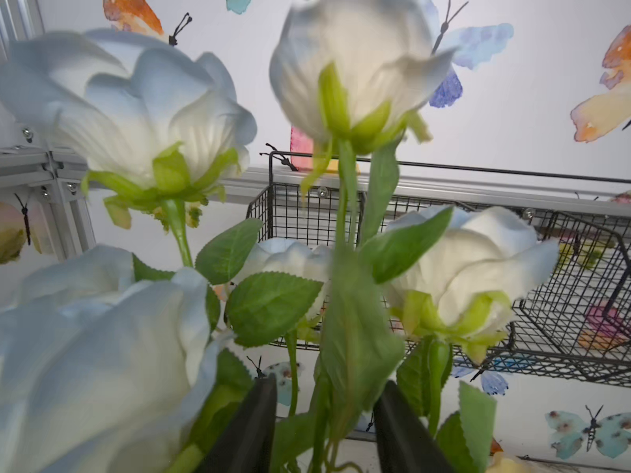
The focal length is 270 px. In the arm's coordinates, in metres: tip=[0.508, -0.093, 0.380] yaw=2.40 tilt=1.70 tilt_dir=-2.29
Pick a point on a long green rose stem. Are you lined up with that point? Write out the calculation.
Long green rose stem: pixel (174, 205)
Going straight down, the gripper lands at: (316, 447)
Gap right in the image ~ -0.070 m
Gap up in the image ~ 0.036 m
Image right, in the arm's axes = (cos(yaw), sin(yaw)) = (cos(2.40), sin(2.40)) = (-0.737, 0.675)
Image up, in the arm's axes = (-sin(yaw), cos(yaw)) = (-0.675, -0.737)
Move = gap right * image right + gap up * image up = -0.070 * (-0.737, 0.675) + 0.036 * (-0.675, -0.737) = (0.027, -0.074) m
Target = tip + move = (0.508, -0.093) + (0.027, -0.074) = (0.535, -0.167) m
Length of the move = sqrt(0.027**2 + (-0.074)**2) = 0.079 m
Lined up (within 0.02 m)? 0.079 >= 0.02, so no
